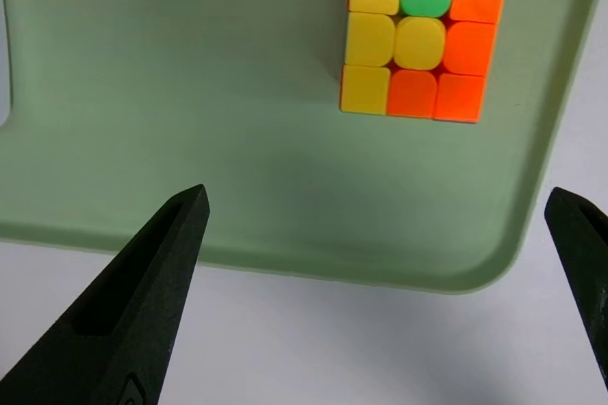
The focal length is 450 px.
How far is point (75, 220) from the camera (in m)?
0.26
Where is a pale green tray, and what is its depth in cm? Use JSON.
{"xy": [169, 130], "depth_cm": 24.2}
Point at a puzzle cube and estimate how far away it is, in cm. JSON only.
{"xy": [422, 41], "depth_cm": 16.9}
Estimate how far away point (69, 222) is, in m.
0.27
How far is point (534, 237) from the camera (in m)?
0.26
